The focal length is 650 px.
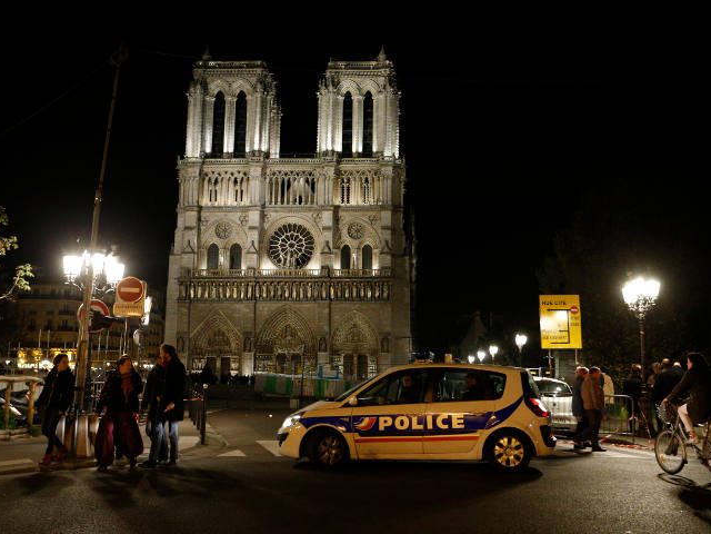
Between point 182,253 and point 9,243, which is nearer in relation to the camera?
point 9,243

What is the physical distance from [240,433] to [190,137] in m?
35.5

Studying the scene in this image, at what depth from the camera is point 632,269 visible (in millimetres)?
21472

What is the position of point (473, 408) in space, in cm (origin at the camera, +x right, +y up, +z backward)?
(138, -165, -750)

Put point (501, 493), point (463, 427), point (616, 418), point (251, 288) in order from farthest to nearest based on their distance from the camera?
1. point (251, 288)
2. point (616, 418)
3. point (463, 427)
4. point (501, 493)

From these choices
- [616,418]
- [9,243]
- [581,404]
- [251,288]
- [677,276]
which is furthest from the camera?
[251,288]

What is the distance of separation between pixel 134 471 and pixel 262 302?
118ft

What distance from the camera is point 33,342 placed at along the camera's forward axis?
210 ft

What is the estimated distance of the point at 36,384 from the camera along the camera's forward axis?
12306 mm

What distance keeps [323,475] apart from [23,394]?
12.9m

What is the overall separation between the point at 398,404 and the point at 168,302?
38.9m

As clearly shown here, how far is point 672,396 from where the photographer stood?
7170 mm

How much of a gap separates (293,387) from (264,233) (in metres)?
18.6

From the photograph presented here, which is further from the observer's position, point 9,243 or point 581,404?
point 9,243

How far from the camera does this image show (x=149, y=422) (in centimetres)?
827

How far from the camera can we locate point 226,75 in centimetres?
4560

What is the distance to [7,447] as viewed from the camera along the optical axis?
9.71 metres

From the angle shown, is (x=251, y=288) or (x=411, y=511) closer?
(x=411, y=511)

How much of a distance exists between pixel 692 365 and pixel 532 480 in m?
2.25

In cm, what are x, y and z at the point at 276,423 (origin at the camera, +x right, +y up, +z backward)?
(-186, -367, -1528)

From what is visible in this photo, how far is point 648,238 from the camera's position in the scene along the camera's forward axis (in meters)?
22.5

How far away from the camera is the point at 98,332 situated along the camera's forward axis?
10.7 m

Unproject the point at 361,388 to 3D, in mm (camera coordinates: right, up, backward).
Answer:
(76, -1475, -7835)
